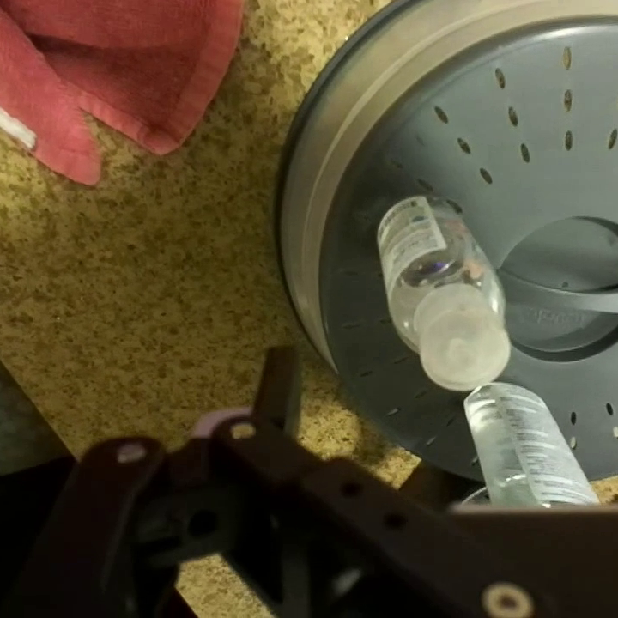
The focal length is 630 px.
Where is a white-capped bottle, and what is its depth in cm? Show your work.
Position in the image: (445, 297)
Edge pixels: (389, 310), (495, 275)
Size in the image = sqrt((495 - 389)**2 + (310 - 275)**2) = 112 px
Physical size ~ 3.3 cm
Distance from the camera = focal length * physical size / size in the image = 630 * 3.3 / 112 = 18.6 cm
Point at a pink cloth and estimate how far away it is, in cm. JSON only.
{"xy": [121, 58], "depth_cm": 29.5}
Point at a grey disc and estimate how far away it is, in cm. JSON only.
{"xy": [609, 140], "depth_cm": 23.7}
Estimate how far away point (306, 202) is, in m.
0.285
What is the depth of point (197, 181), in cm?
32.4
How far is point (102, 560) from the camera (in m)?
0.084
